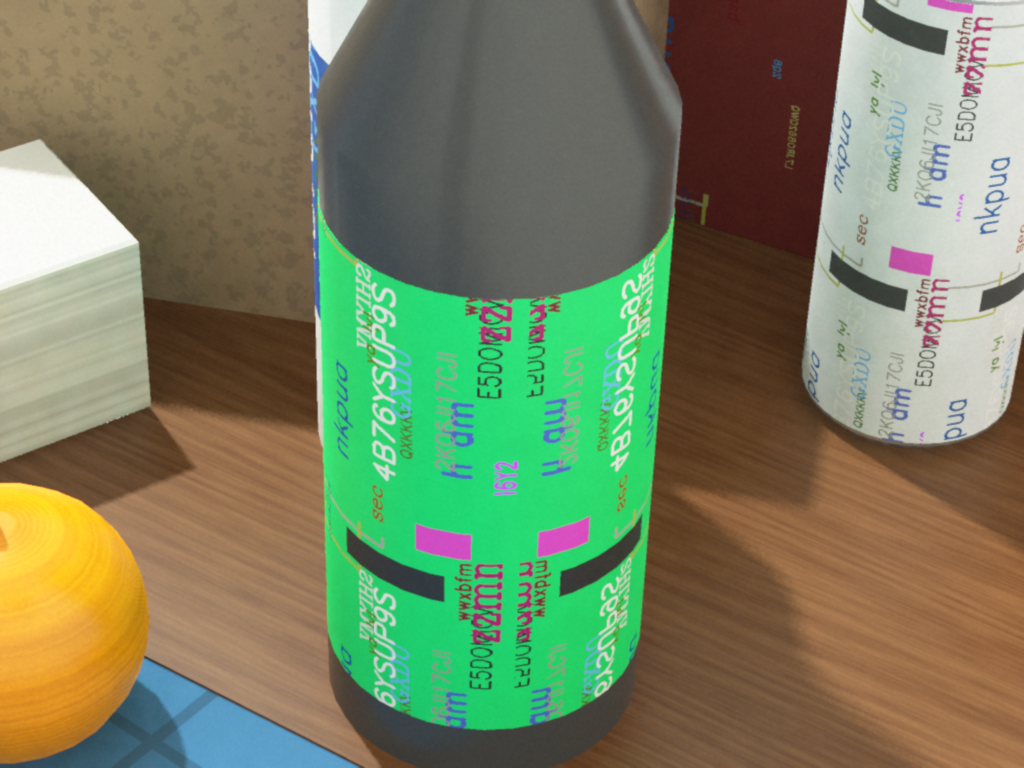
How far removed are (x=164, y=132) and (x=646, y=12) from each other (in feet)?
0.409

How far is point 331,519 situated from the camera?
0.538 meters

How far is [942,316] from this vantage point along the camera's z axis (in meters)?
0.614

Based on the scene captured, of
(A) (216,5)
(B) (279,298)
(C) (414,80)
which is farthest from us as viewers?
(B) (279,298)

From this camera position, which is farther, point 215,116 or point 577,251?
point 215,116

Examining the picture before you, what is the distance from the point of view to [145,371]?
641 mm

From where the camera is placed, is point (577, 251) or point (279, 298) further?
point (279, 298)

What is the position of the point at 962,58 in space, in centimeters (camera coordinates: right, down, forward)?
(9.9, -7.2, 57.0)

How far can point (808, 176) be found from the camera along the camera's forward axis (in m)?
0.691

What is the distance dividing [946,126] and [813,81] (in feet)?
0.316

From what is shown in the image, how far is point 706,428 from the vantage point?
2.129 ft

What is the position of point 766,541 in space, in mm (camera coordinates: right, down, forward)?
(61, 38, 617)

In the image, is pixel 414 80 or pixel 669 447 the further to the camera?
pixel 669 447

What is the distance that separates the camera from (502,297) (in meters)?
0.475

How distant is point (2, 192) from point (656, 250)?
207mm

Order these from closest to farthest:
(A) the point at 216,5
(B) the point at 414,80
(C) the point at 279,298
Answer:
(B) the point at 414,80 → (A) the point at 216,5 → (C) the point at 279,298

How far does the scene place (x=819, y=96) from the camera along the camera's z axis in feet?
2.216

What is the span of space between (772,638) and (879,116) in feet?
0.399

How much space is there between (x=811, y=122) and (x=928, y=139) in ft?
0.323

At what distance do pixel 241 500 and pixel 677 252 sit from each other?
153 mm

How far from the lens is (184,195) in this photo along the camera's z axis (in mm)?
662

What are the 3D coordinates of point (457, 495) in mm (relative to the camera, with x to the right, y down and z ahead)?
(-11, 22, 505)

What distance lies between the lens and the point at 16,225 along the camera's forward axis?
0.619 metres
